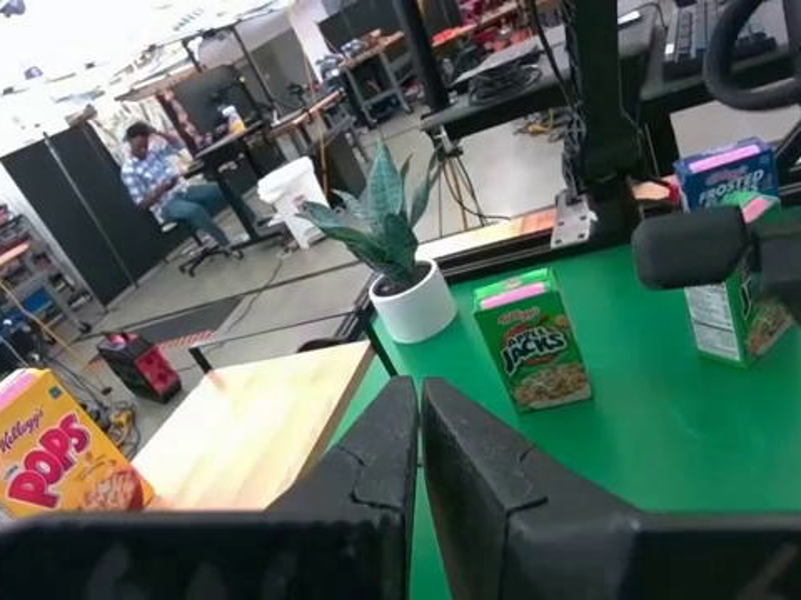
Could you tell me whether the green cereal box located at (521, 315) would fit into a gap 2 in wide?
No
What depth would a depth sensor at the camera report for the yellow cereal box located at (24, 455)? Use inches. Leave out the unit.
13.0
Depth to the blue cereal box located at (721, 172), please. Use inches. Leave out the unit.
19.5
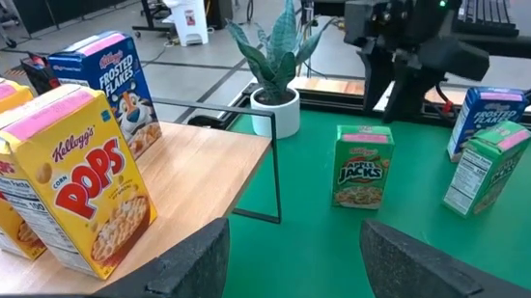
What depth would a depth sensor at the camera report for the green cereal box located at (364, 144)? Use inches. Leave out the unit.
15.9
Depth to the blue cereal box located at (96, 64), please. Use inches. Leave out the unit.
11.3
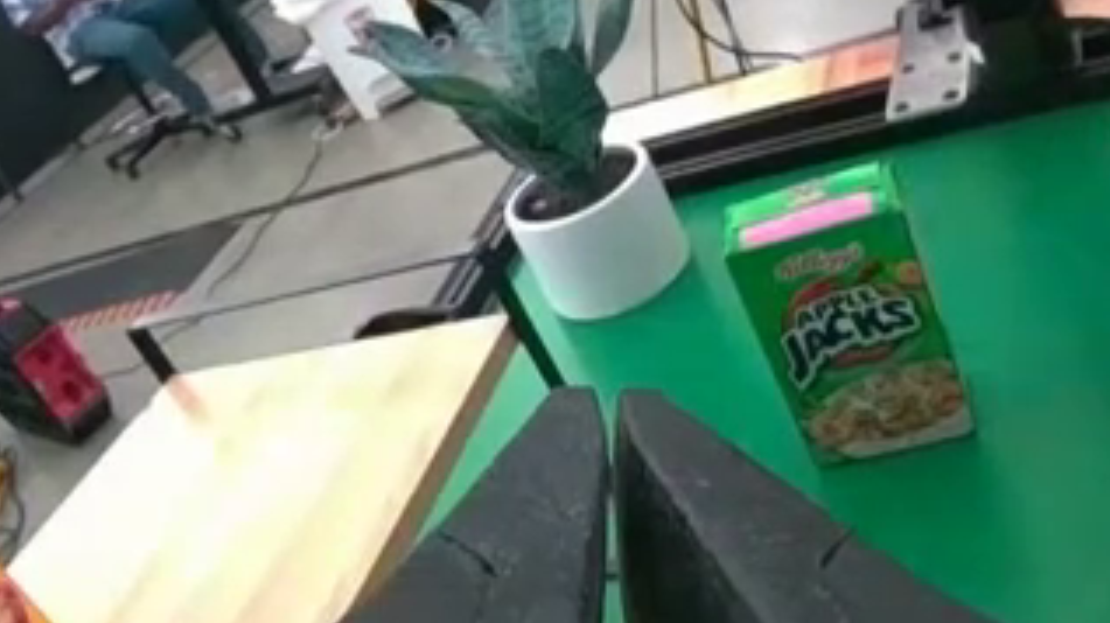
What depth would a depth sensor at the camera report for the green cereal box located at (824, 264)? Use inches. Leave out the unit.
18.1
